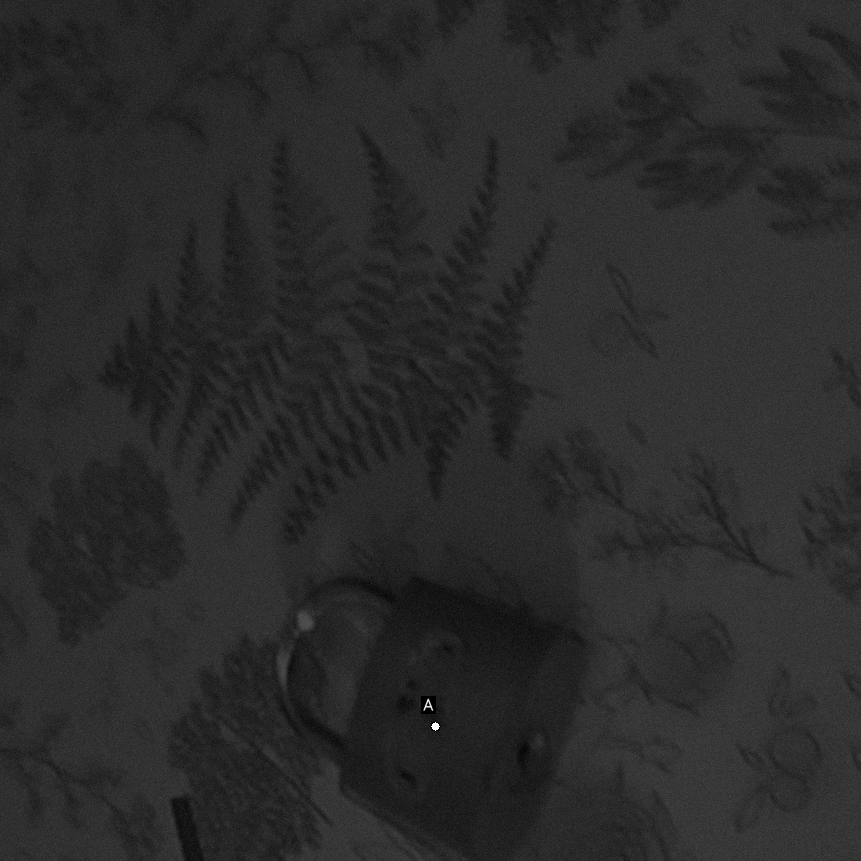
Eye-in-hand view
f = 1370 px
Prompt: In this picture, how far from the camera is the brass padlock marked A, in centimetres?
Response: 25.8 cm

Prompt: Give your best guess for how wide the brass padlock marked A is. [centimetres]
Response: 4.7 cm

